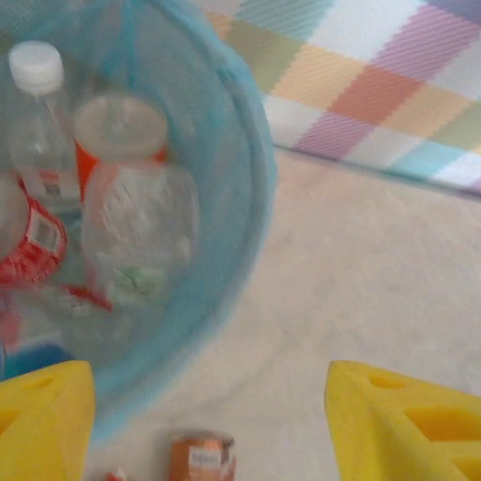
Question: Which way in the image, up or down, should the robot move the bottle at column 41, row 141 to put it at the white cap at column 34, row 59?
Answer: up

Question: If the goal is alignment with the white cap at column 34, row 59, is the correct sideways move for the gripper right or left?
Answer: left

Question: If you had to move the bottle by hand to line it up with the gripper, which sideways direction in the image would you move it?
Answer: right

